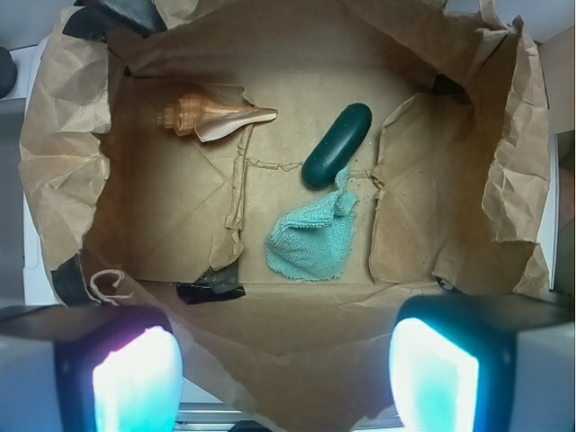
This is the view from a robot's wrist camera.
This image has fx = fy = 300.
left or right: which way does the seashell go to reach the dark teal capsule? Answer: Right.
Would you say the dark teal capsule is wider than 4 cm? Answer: Nope.
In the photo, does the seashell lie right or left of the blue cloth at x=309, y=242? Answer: Left.
